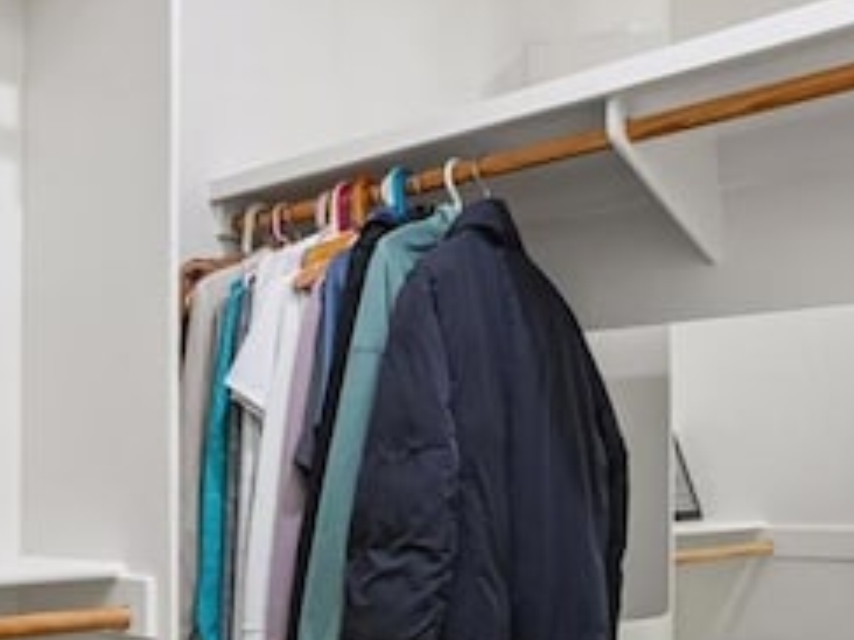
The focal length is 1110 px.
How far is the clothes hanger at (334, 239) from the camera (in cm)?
165.8
